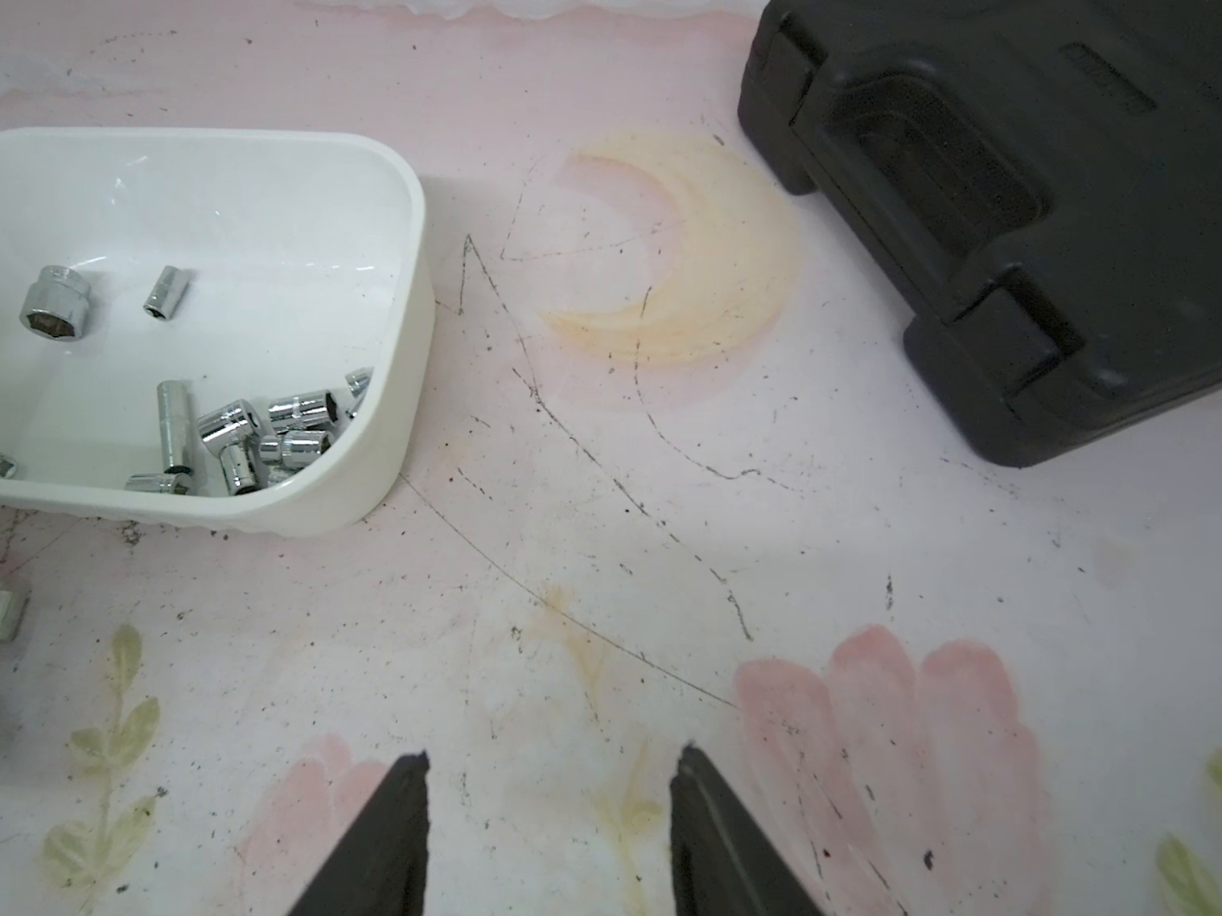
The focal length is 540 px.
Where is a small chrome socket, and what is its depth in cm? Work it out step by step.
Position in the image: (54, 313)
Opposite edges: (48, 338), (65, 267)
Size in the image = sqrt((65 - 48)^2 + (338 - 267)^2) = 73 px
Real size: about 3.6 cm
Depth = focal length * real size / size in the image = 540 * 3.6 / 73 = 26.6 cm
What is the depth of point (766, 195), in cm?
29.7
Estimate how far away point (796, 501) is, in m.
0.231
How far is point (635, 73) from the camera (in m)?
0.342
